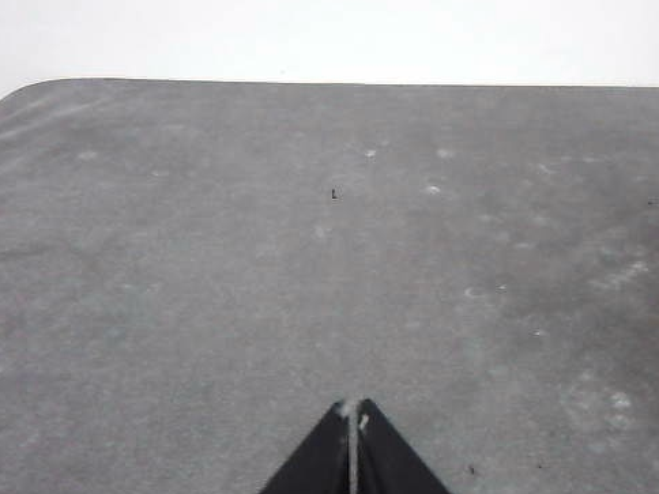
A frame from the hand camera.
Could you check which is nearer to the camera, the point at 652,432 or the point at 440,64?
(A) the point at 440,64 (B) the point at 652,432
Answer:
(B)
What's the depth to the point at 467,425?
(A) 0.275 m (B) 0.586 m
Answer:
(A)
Order the point at 454,140 and the point at 537,452 by distance to the camera: which is closest?
(A) the point at 454,140 (B) the point at 537,452
Answer:
(B)
Is the point at 466,376 at a shallower depth than the point at 415,178?
(A) No (B) Yes
Answer:
(B)
Let me check the distance from the point at 537,452 to the point at 454,140.
(A) 0.802 m (B) 1.717 m (C) 0.375 m
Answer:
(C)
